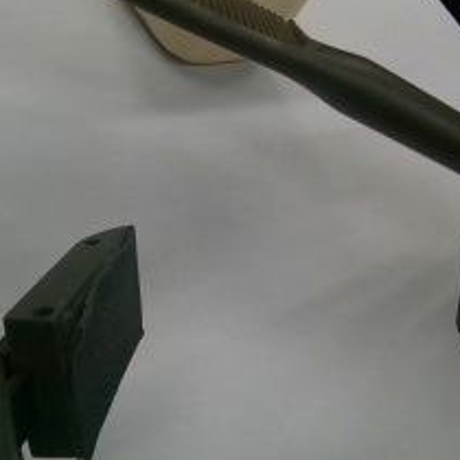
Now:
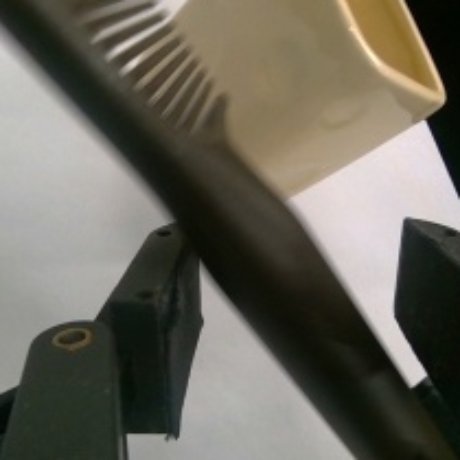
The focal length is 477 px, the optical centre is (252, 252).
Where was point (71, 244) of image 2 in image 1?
[103, 108]
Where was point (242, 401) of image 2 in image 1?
[284, 211]
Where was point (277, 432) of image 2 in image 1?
[322, 231]
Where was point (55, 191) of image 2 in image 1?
[78, 71]
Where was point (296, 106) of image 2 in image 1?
out of view
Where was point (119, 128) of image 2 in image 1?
moved
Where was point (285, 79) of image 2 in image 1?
out of view
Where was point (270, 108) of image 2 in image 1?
out of view
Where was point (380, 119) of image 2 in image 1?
out of view
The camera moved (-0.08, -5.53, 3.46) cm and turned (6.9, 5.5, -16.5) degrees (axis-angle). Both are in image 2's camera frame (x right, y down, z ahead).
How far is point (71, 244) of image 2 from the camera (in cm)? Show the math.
In image 1: (103, 108)
Lens distortion: small
Corrected for the turn = (103, 108) rotated by (-6.9, -5.5, 16.5) degrees = (97, 122)
Shift in y = 122 − 244 = -122 px
Pixels from centre = 122 − 252 = -130 px
Depth = (focal length × move down − pixels from centre × move ahead) ÷ shift = (477 × (-5.53) − (-130) × 3.46) ÷ (-122) = (-2637.81 − (-449.8)) ÷ (-122) = -2188.01 ÷ (-122) = 17.9 cm
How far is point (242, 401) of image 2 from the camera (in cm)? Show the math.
In image 1: (284, 211)
Lens distortion: small
Corrected for the turn = (284, 211) rotated by (-6.9, -5.5, 16.5) degrees = (241, 272)
Shift in y = 272 − 401 = -129 px
Pixels from centre = 272 − 252 = 20 px
Depth = (focal length × move down − pixels from centre × move ahead) ÷ shift = (477 × (-5.53) − 20 × 3.46) ÷ (-129) = (-2637.81 − 69.2) ÷ (-129) = -2707.01 ÷ (-129) = 21.0 cm
